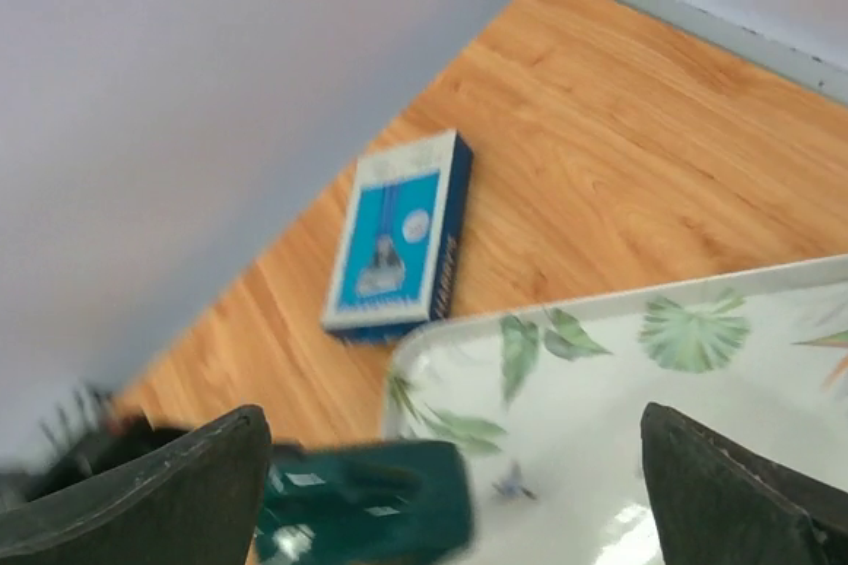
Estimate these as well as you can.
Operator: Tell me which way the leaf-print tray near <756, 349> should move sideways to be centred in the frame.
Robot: left
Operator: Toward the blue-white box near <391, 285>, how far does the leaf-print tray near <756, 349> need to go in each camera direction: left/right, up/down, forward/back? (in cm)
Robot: 24.8 cm to the left, 5.4 cm up, 13.9 cm forward
